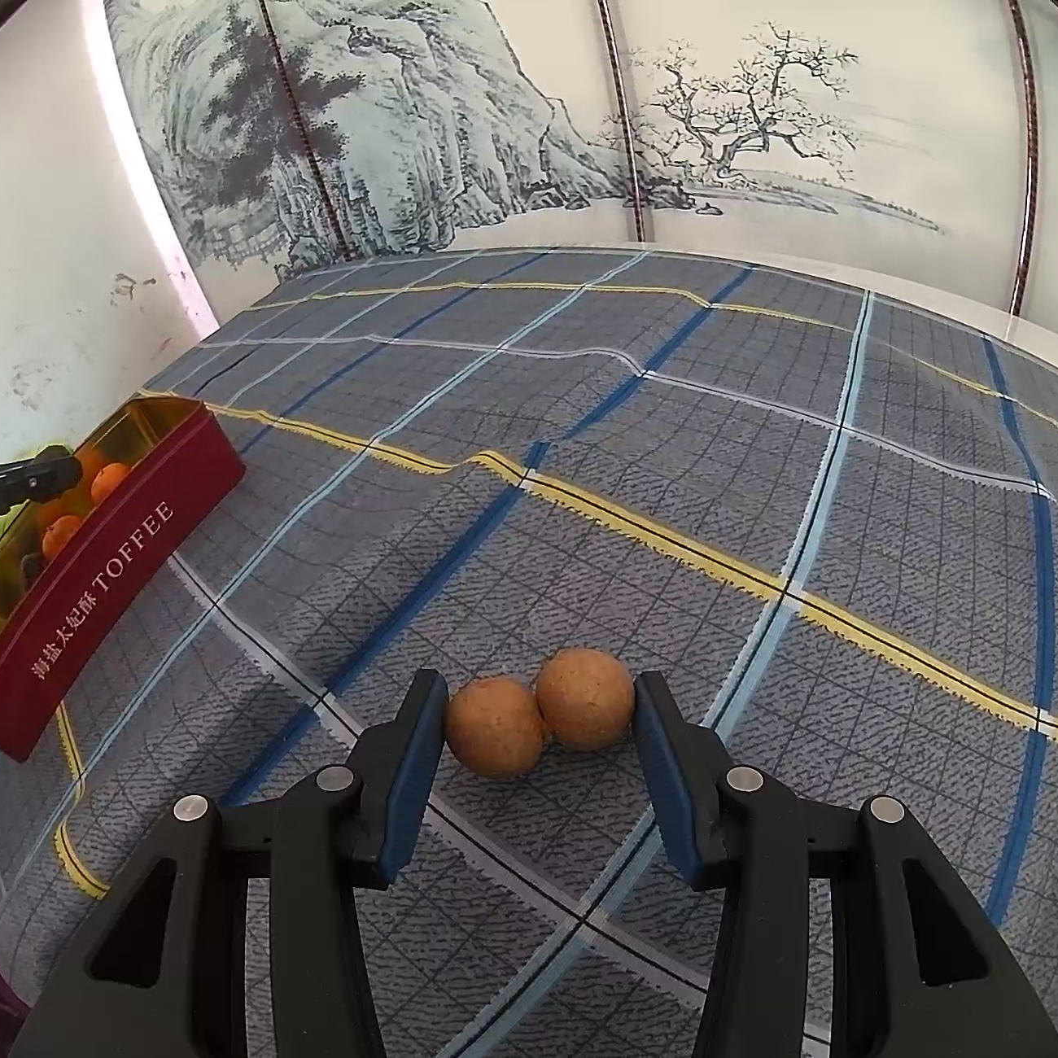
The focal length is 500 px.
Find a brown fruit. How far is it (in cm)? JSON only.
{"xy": [582, 688], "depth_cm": 11.0}
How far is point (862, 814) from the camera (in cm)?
6.4
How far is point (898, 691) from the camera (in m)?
0.114
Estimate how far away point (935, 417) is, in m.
0.188
